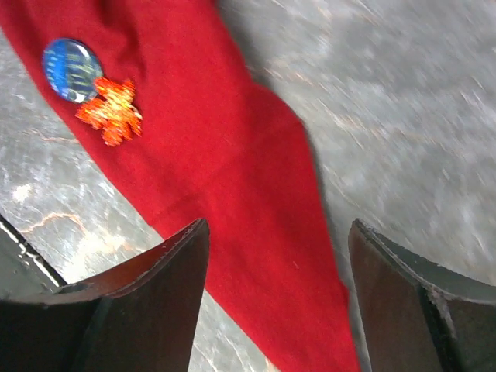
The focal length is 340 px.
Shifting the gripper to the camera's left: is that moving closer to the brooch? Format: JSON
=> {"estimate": "yes"}
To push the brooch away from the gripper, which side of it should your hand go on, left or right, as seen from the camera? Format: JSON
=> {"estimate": "right"}
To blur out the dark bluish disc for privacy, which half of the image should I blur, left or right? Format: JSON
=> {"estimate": "left"}
